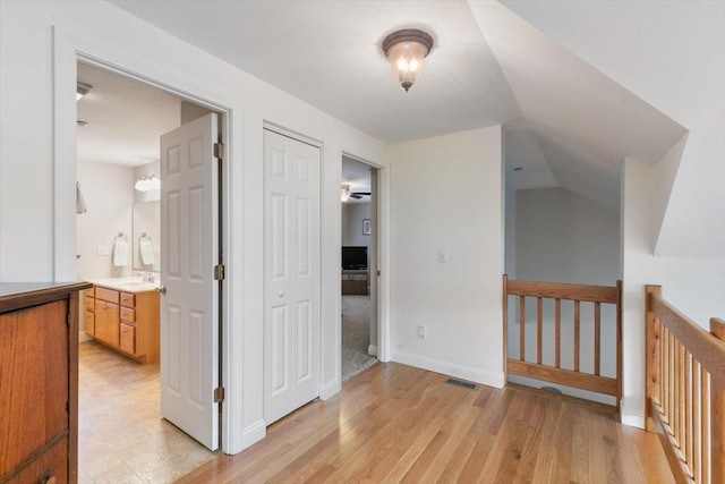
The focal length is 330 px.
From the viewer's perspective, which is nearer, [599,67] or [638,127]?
[599,67]

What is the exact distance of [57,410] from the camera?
99 cm

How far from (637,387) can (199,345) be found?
2951mm

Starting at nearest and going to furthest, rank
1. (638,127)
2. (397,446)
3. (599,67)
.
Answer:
1. (599,67)
2. (638,127)
3. (397,446)

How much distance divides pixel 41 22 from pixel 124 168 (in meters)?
3.70

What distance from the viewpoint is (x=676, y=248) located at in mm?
2111

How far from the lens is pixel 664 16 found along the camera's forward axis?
1060mm

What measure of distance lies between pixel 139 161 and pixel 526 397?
195 inches

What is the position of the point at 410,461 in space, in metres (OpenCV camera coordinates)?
(0.28, 1.27, 1.90)

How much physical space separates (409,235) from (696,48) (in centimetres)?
245

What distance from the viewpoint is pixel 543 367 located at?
108 inches

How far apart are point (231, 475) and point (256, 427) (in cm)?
32

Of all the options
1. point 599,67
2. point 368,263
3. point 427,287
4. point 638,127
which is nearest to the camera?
point 599,67

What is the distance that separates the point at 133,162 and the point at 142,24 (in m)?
3.25

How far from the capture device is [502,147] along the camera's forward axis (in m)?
2.88

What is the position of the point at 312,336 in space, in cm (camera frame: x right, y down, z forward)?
(-39, 74, 258)

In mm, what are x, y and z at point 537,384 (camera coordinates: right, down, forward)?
(2124, 1732, 3994)

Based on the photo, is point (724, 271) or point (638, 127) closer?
point (638, 127)

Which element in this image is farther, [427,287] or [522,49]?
[427,287]

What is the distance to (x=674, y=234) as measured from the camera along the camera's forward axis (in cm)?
202

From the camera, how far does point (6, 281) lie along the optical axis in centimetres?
117

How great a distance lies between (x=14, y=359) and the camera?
85 centimetres

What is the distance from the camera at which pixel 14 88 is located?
1192 mm
